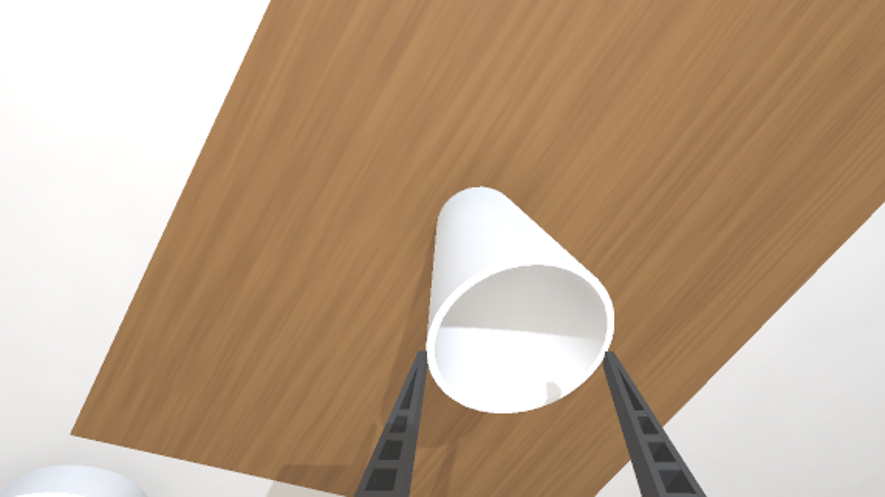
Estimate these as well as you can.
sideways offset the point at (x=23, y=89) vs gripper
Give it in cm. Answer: Maybe 22.1 centimeters left.
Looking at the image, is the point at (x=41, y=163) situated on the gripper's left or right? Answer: The answer is left.
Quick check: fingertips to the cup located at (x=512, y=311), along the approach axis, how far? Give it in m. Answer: About 0.064 meters, forward only.
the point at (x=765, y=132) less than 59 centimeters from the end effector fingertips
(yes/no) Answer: yes
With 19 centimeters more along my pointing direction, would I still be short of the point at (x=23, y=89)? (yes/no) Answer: no
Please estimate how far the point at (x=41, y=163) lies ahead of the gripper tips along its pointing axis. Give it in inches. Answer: About 3.3 inches along the axis.
